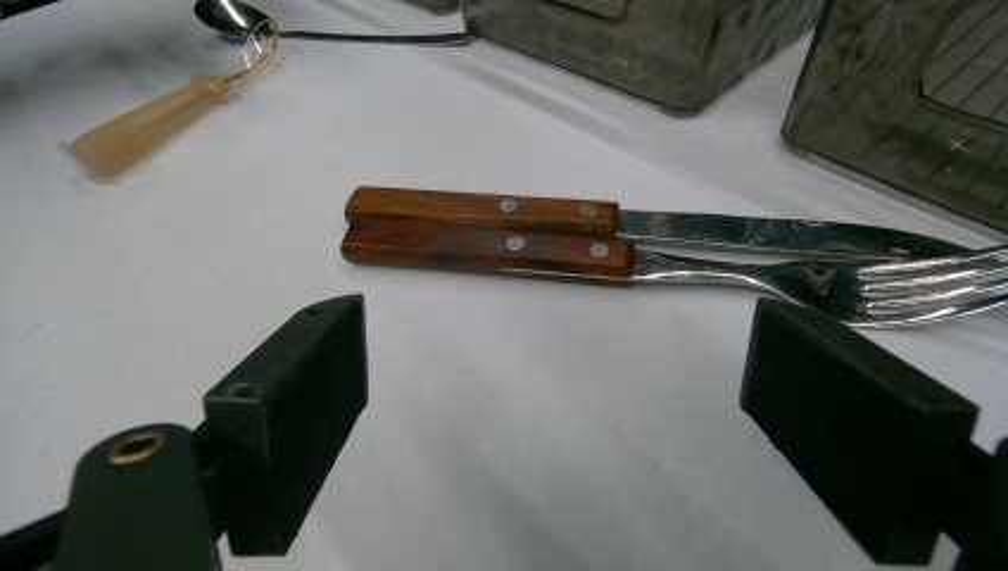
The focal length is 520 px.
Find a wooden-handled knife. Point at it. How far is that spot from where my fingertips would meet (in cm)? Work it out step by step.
Where the fingertips would meet: at (544, 315), depth: about 11.2 cm
Wooden-handled knife: at (569, 215), depth: about 16.9 cm
Ahead = object depth - fingertip depth = 16.9 - 11.2 = 5.7 cm
Right of the fingertips: about 1.3 cm
Down from the fingertips: about -2.9 cm
Total distance = sqrt(ahead^2 + right^2 + down^2) = sqrt(5.7^2 + 1.3^2 + (-2.9)^2) = 6.5 cm
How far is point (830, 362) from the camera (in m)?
0.074
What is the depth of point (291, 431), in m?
0.067
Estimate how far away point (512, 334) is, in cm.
15.4
